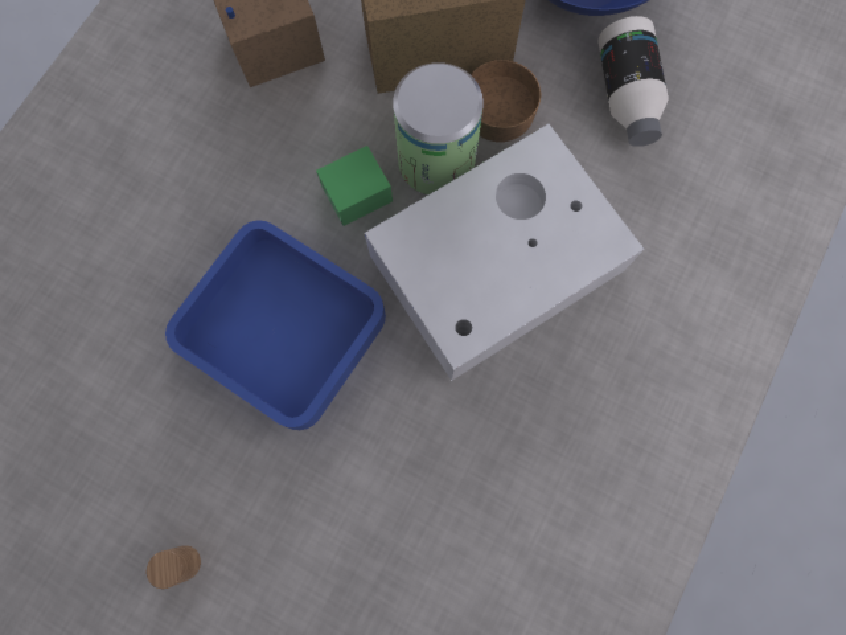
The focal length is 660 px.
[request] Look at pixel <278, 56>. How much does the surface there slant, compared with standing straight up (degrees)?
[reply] approx. 0°
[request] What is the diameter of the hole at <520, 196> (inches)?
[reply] approx. 1.7 inches
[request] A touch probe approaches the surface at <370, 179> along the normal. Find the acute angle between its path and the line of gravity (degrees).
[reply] approx. 0°
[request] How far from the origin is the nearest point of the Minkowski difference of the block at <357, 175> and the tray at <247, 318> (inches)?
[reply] approx. 1.6 inches
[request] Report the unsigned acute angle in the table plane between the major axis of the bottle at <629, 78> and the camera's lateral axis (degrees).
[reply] approx. 85°
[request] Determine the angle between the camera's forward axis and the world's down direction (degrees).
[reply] approx. 14°
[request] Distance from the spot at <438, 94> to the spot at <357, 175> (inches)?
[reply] approx. 4.4 inches
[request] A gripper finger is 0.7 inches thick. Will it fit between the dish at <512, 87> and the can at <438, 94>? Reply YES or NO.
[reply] NO
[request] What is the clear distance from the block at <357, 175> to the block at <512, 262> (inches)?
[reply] approx. 1.4 inches
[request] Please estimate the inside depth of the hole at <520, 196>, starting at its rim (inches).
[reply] approx. 0.8 inches
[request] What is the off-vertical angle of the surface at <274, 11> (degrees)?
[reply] approx. 90°
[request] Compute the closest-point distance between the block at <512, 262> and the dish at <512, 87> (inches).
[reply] approx. 1.0 inches
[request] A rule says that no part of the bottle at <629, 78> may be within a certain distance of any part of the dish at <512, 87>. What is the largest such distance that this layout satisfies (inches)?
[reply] approx. 2.6 inches
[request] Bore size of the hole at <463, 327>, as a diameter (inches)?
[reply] approx. 0.6 inches
